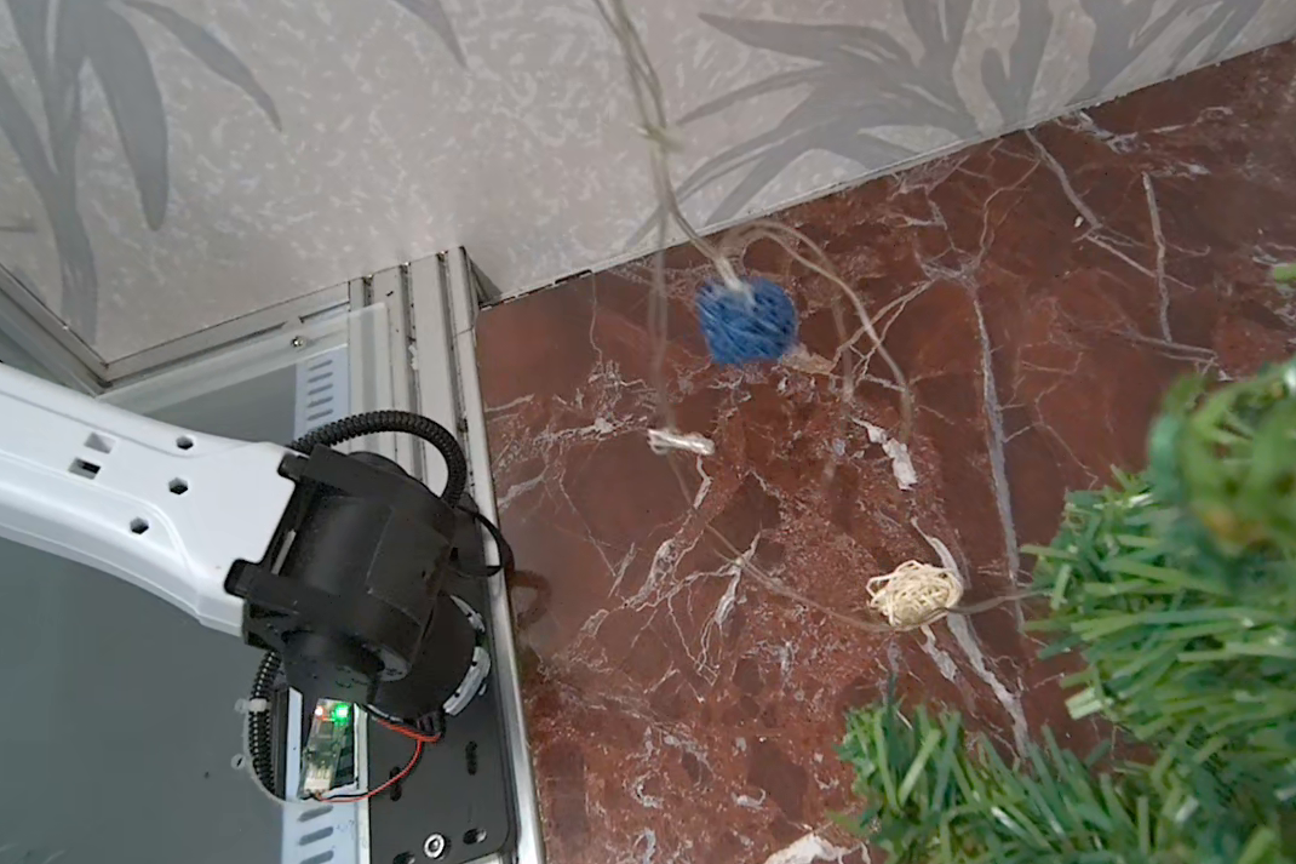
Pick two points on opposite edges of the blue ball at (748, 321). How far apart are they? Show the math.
Physical size: about 6.4 cm
Edge pixels: (699, 325), (796, 318)
Size in pixels = sqrt((796 - 699)^2 + (325 - 318)^2) = 97 px
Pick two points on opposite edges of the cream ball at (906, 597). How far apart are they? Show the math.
Physical size: about 4.6 cm
Edge pixels: (877, 611), (957, 574)
Size in pixels = sqrt((957 - 877)^2 + (611 - 574)^2) = 88 px
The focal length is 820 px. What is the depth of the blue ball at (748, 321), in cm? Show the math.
Depth = focal length * physical size / size in pixels = 820 * 6.4 / 97 = 54.1 cm
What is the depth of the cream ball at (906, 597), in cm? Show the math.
Depth = focal length * physical size / size in pixels = 820 * 4.6 / 88 = 42.9 cm
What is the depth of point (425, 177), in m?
0.583
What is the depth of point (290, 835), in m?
0.411
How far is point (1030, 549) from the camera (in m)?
0.429
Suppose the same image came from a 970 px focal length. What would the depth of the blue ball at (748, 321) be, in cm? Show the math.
Depth = focal length * physical size / size in pixels = 970 * 6.4 / 97 = 64.0 cm
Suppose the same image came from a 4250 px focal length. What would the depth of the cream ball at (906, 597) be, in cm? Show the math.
Depth = focal length * physical size / size in pixels = 4250 * 4.6 / 88 = 222.2 cm
